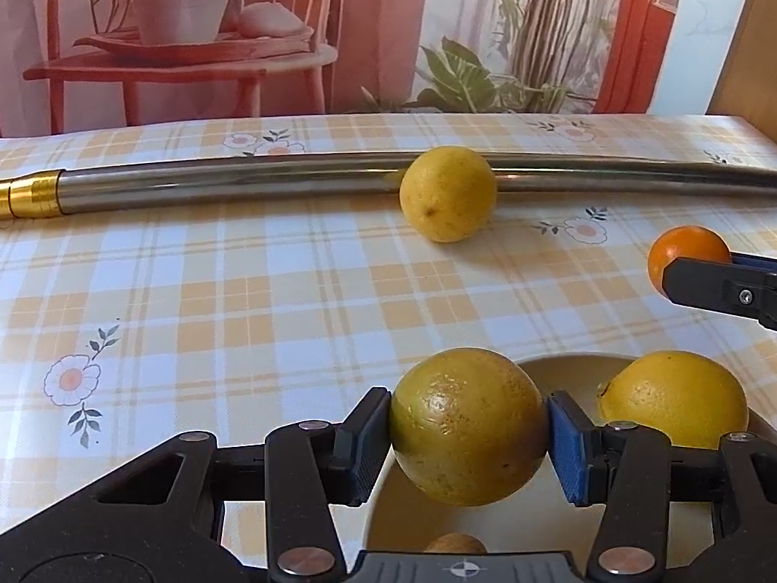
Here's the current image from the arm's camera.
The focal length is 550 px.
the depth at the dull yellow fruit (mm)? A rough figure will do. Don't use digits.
one hundred twenty-four millimetres
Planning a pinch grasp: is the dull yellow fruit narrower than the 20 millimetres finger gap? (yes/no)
no
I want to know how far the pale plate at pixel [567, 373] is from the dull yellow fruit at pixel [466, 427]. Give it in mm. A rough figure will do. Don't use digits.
one hundred seventeen millimetres
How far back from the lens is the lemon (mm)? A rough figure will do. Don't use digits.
one hundred ninety-three millimetres
